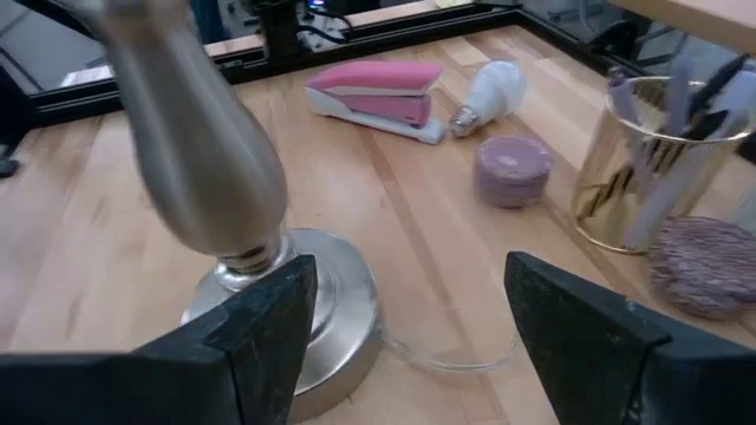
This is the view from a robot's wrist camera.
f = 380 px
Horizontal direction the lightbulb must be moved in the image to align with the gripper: left.
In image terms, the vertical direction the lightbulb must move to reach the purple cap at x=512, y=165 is down.
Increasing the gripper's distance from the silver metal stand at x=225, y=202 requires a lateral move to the right.
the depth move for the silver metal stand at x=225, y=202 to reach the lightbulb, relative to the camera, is farther
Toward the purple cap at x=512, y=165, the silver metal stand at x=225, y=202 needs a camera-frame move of 17.1 cm to the right, 3.2 cm up and 15.1 cm forward.
